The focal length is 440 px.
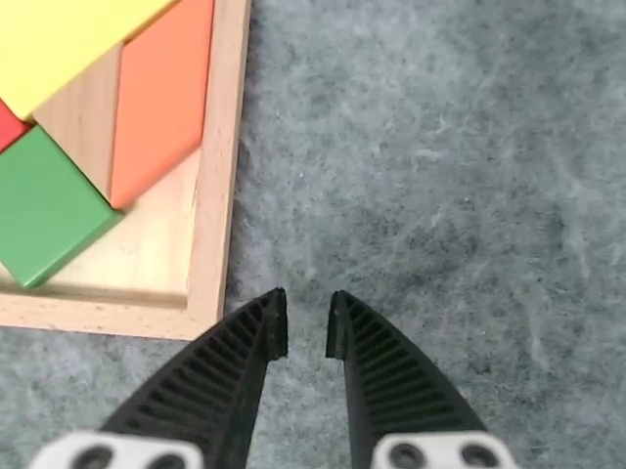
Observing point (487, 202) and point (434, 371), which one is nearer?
point (434, 371)

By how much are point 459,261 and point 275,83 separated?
0.087 m

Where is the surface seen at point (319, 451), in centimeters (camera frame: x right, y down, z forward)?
(0.4, 7.6, 15.1)

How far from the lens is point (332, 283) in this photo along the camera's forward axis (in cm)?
15.1

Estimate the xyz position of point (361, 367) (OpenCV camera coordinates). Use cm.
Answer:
(1.2, 3.1, 10.0)

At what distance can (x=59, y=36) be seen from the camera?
137 millimetres

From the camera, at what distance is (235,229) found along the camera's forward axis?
0.149 metres

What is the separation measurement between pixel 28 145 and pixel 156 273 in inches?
2.15

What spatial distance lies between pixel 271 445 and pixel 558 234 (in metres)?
0.122

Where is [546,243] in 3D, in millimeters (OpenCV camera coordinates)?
(82, 5, 153)

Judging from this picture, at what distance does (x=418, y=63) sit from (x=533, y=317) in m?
0.095

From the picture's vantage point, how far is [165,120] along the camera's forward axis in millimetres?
138

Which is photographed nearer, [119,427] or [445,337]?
[119,427]

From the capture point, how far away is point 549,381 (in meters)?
0.154

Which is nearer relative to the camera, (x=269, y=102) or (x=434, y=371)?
(x=434, y=371)

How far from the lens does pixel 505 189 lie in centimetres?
15.2

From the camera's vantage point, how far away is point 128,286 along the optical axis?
146 mm

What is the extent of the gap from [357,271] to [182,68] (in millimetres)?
86

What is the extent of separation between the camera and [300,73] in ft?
0.487

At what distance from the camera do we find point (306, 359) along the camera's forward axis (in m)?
0.151

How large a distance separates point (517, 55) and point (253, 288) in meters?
0.119
